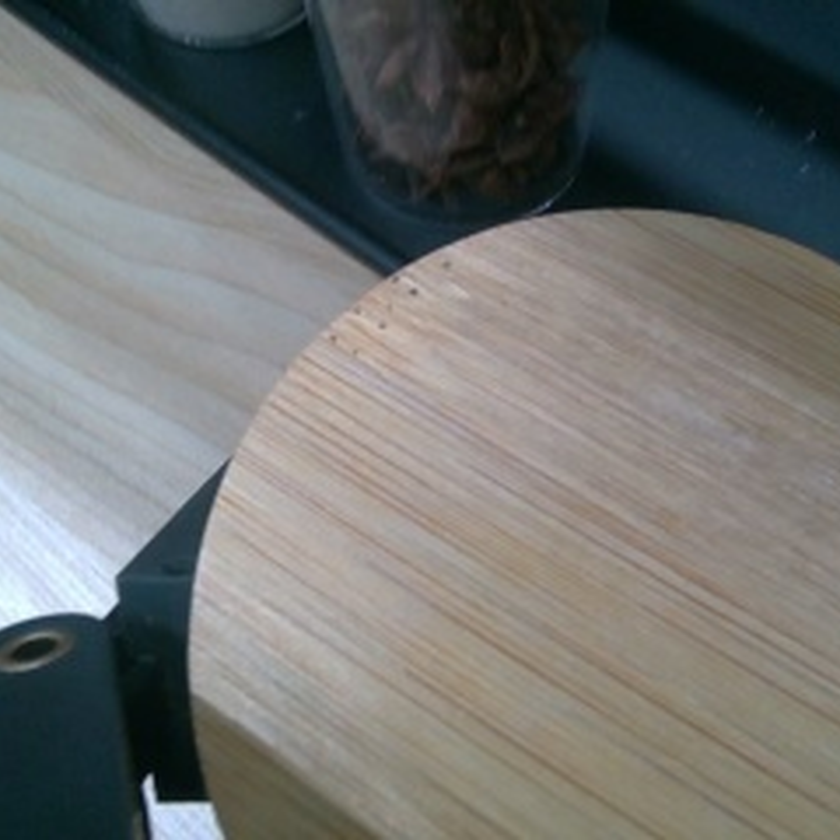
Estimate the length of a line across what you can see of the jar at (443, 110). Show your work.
Physical size: about 5.8 cm
Endpoints: (334, 110), (586, 110)
Size in the image = 586 - 334 = 252 px
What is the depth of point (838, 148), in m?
0.20
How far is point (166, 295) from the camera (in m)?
0.20
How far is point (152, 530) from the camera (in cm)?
17.5
